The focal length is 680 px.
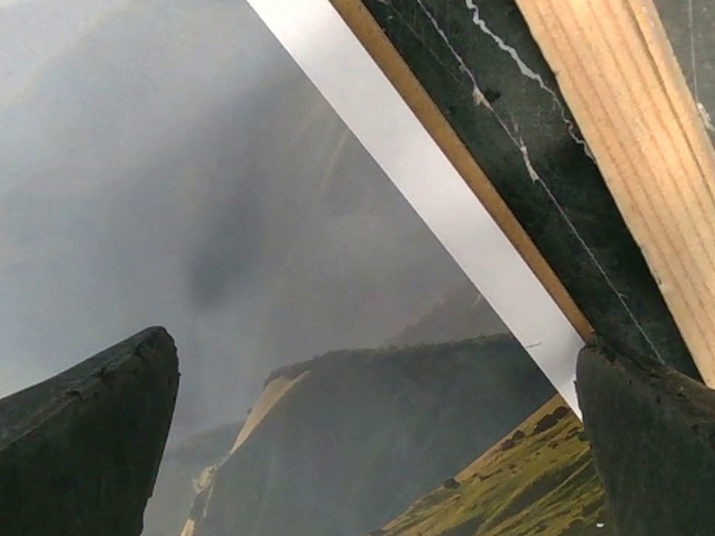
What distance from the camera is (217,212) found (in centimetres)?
14.2

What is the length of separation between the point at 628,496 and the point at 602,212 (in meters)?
0.06

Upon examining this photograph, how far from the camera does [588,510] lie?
0.17m

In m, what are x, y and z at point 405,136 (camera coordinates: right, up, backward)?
(0.009, 0.025, -0.128)

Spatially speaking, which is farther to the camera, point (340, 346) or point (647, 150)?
point (340, 346)

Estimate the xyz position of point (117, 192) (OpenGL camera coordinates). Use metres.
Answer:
(-0.050, 0.016, -0.143)

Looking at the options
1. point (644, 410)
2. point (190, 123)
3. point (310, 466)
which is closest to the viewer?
point (644, 410)

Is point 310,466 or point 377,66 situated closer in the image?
point 377,66

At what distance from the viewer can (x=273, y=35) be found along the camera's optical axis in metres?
0.12

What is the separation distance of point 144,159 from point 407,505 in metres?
0.11

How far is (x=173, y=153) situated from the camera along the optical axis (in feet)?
0.45

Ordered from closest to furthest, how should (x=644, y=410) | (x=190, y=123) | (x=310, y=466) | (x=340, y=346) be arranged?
(x=644, y=410)
(x=190, y=123)
(x=340, y=346)
(x=310, y=466)

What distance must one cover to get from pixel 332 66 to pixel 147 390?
0.07 meters

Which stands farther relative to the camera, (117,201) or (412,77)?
(117,201)

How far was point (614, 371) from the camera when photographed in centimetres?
12.4

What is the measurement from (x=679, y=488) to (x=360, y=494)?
0.331 feet

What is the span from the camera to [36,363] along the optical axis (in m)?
0.17

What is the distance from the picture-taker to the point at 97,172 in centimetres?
14.1

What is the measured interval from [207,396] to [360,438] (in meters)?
0.04

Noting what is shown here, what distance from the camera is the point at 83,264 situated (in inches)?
6.06

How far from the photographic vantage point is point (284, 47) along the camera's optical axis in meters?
0.12

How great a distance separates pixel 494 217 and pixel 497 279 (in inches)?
0.57

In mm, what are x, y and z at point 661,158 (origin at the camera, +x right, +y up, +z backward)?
(55, 20, -119)
